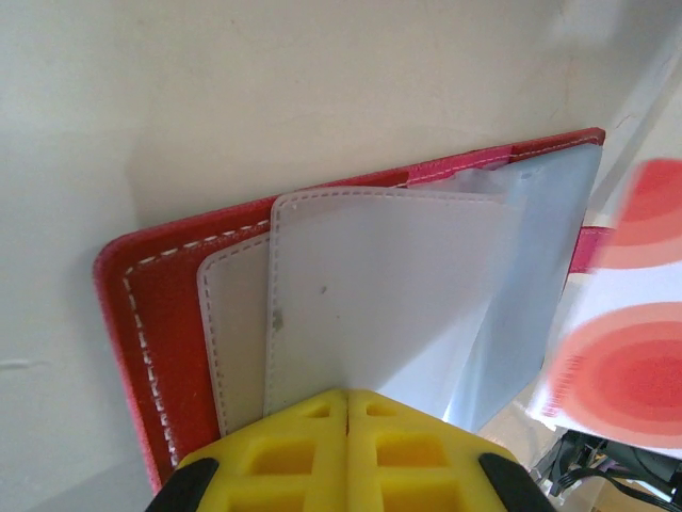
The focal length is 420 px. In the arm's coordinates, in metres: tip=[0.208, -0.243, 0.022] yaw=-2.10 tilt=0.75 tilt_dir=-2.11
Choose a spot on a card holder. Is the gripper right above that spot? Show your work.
Card holder: at (144, 309)
Spot straight below the gripper: (330, 397)
Offset right in the picture ≈ -0.034 m
Offset up in the picture ≈ 0.043 m
Picture right, in the arm's axes = (cos(yaw), sin(yaw)) = (cos(-2.10), sin(-2.10)) = (-0.505, -0.863)
Picture up, in the arm's axes = (-sin(yaw), cos(yaw)) = (0.863, -0.505)
Move = offset right · picture right + offset up · picture up = -0.034 · (-0.505, -0.863) + 0.043 · (0.863, -0.505) = (0.054, 0.008) m
Target = tip + move = (0.208, -0.243) + (0.054, 0.008) = (0.262, -0.235) m
Distance to move = √(0.054² + 0.008²) = 0.055 m
Lined up (within 0.02 m)? 0.055 ≥ 0.02, so no
